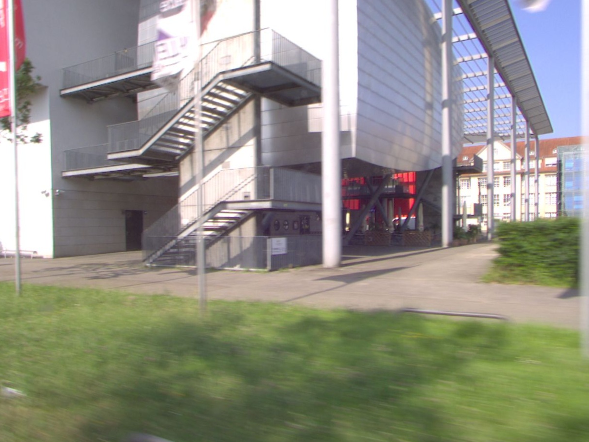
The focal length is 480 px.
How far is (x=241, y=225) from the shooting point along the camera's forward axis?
1804 centimetres

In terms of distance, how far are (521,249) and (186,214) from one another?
12.9 meters

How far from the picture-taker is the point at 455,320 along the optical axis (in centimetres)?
677

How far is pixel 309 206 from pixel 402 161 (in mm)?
9494

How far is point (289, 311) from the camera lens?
778cm

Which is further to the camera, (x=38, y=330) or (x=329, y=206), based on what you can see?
(x=329, y=206)

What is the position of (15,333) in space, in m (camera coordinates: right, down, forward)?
(-3.62, 1.41, 6.12)

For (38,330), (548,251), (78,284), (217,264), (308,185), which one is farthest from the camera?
(217,264)

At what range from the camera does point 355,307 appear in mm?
7611

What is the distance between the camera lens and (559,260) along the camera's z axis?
10.6m

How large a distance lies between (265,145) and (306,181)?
5860 millimetres

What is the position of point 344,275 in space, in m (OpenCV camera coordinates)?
(1.41, 1.51, 13.58)

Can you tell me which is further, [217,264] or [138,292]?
[217,264]

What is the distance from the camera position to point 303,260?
16.7 metres

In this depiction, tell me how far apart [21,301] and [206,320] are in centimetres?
365

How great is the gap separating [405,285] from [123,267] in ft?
36.0

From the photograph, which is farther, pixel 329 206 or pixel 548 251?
pixel 329 206

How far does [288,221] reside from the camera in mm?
43627

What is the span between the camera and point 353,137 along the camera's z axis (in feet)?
65.9

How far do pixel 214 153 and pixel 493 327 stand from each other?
563 inches

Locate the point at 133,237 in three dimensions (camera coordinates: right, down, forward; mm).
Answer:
(-9669, 938, 28579)

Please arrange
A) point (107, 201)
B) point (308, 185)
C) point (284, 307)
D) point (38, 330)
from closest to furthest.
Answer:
1. point (38, 330)
2. point (284, 307)
3. point (308, 185)
4. point (107, 201)

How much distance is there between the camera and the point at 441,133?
31.3 metres
